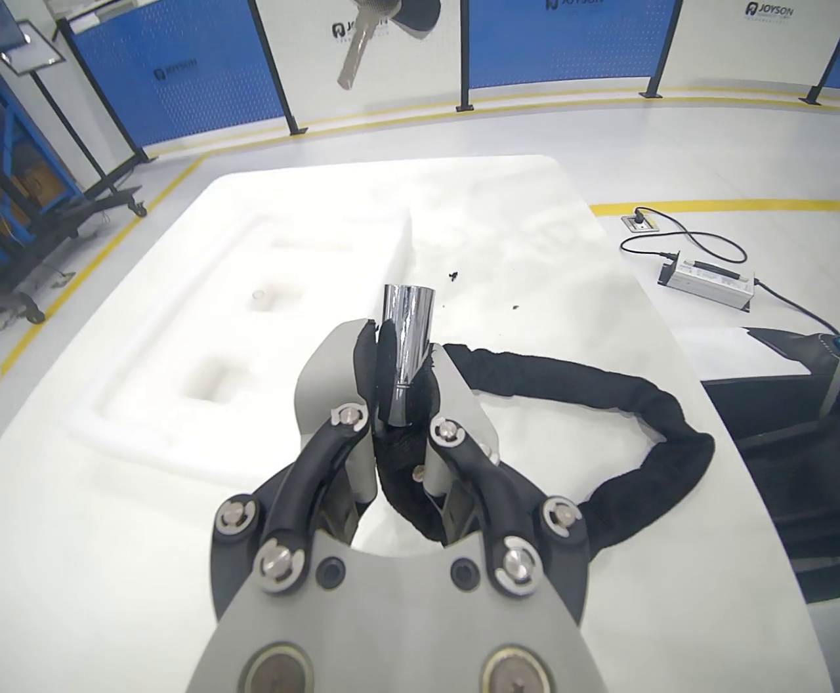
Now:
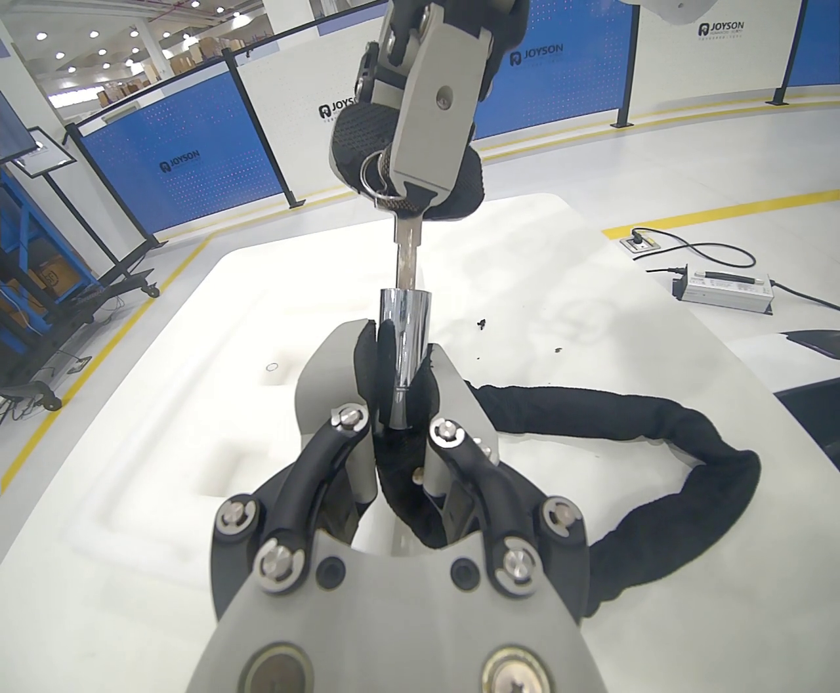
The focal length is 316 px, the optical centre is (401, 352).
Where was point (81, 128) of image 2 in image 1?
[73, 25]
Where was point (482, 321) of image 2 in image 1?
[454, 274]
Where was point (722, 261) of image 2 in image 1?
[715, 253]
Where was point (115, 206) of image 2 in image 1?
[103, 113]
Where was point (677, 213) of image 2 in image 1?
[684, 198]
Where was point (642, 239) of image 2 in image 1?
[643, 219]
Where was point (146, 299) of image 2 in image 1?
[133, 218]
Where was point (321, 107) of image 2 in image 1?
[335, 26]
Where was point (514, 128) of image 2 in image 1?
[540, 79]
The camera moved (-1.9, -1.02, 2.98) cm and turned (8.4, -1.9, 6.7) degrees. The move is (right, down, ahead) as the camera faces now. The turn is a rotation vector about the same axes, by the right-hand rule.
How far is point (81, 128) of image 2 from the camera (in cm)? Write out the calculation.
Match in image 1: (73, 25)
Lens distortion: too large to triangulate
Depth by eye ≈ 229.1 cm
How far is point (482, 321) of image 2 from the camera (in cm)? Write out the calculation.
Match in image 1: (454, 274)
Lens distortion: small
Without the rotation = (454, 274) rotated by (-8.4, 1.9, -6.7) degrees = (457, 315)
Parallax in x = 457 - 482 = -25 px
Pixels from centre = 457 - 401 = 56 px
Depth = (focal length · move right - pixels from centre · move ahead) / parallax = (316 · (-1.9) - 56 · 2.98) / (-25) = (-600.4 - 166.88) / (-25) = -767.28 / (-25) = 30.7 cm
